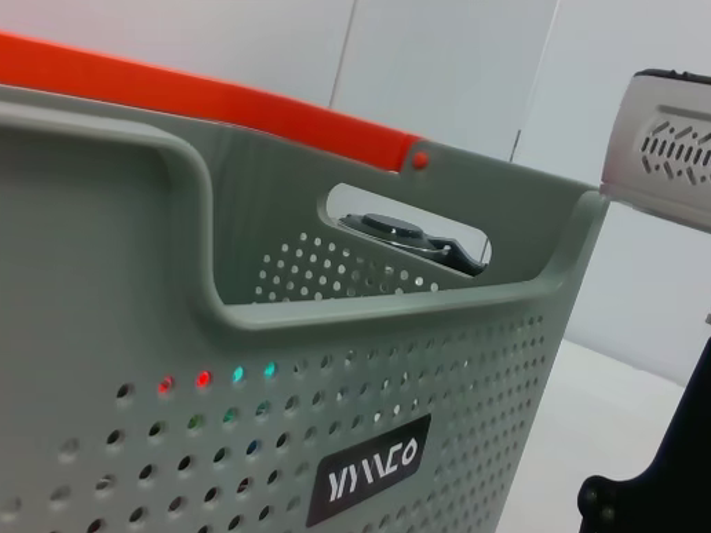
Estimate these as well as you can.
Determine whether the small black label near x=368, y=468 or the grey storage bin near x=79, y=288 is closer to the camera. The grey storage bin.
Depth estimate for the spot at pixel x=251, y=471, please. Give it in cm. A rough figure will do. Close to 21 centimeters.
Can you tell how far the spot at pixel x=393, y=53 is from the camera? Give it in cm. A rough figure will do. It's 72 centimeters away.
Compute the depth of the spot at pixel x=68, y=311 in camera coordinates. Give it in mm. I'd estimate 152 millimeters.
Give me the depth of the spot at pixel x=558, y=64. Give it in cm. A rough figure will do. 94 centimeters or so.
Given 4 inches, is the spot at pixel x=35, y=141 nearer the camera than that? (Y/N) N
